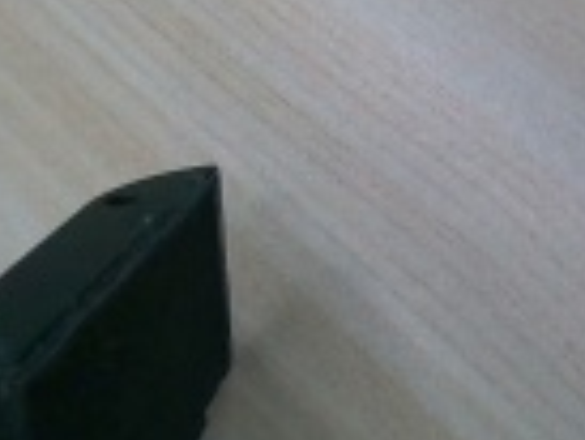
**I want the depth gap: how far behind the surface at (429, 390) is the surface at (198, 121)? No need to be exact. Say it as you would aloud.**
Two centimetres.

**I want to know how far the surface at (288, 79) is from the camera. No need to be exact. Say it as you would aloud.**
Twelve centimetres.

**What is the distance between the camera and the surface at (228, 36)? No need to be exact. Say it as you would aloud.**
Thirteen centimetres.

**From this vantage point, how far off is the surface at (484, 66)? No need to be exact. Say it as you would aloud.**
Twelve centimetres.

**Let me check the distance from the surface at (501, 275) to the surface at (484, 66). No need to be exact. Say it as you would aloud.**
Three centimetres.

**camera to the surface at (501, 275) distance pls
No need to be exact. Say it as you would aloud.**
Eleven centimetres.

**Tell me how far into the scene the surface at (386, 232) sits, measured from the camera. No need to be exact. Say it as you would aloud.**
Eleven centimetres.

